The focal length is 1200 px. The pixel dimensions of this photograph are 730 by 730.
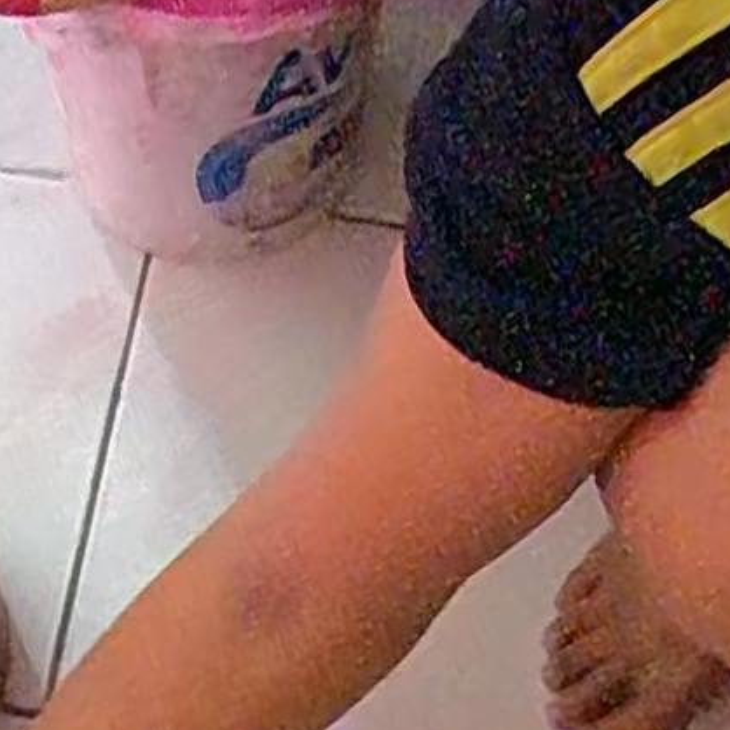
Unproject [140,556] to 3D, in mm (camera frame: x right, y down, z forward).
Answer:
(-116, 98, 611)

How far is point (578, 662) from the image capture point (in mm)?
580

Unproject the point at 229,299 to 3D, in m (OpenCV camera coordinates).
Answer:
(-0.074, -0.036, 0.652)

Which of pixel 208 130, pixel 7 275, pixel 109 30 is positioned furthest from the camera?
pixel 7 275

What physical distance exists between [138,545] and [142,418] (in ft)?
0.216

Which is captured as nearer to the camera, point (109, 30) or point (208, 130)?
point (109, 30)

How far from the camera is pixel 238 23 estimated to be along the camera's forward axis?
0.526 meters

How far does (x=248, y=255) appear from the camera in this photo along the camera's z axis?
66.1 cm

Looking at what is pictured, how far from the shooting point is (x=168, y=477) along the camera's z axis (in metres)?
0.620

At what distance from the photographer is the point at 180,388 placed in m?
0.626

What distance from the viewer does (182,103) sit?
21.80 inches

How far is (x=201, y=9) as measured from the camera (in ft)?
1.703

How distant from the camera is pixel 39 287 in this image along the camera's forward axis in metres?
0.686

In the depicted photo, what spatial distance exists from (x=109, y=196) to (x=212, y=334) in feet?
0.346

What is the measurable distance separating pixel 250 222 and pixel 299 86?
0.098m

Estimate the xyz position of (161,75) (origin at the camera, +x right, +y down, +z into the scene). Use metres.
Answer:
(-0.091, -0.129, 0.532)

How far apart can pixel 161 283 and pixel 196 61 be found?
0.505 feet

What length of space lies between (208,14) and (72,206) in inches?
7.49

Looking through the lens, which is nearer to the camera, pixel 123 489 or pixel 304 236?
pixel 123 489

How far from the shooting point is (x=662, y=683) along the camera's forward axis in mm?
578

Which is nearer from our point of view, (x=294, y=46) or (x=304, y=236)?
(x=294, y=46)

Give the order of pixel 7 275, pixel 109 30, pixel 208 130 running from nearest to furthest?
pixel 109 30 < pixel 208 130 < pixel 7 275

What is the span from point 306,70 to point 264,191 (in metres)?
0.081
